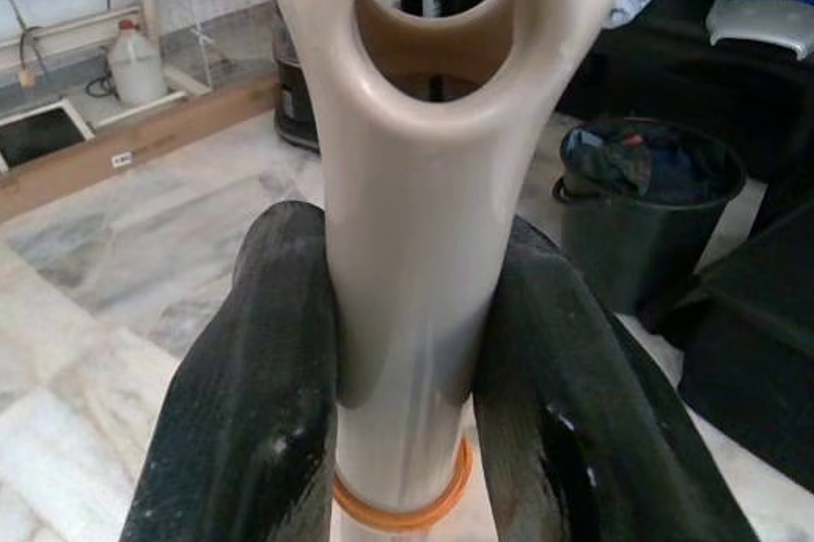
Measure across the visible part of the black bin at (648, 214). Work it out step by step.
Actual size ≈ 24.6 cm
Opposite edges: (564, 164), (703, 247)
Apparent size = √((703 − 564)² + (247 − 164)²) = 162 px
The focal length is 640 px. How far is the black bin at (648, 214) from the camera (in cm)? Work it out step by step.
Depth = focal length × actual size / apparent size = 640 × 24.6 / 162 = 97.2 cm
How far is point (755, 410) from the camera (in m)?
0.86
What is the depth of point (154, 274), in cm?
123.7
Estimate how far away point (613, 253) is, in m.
1.02
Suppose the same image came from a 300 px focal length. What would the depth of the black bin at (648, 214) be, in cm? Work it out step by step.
Depth = focal length × actual size / apparent size = 300 × 24.6 / 162 = 45.6 cm
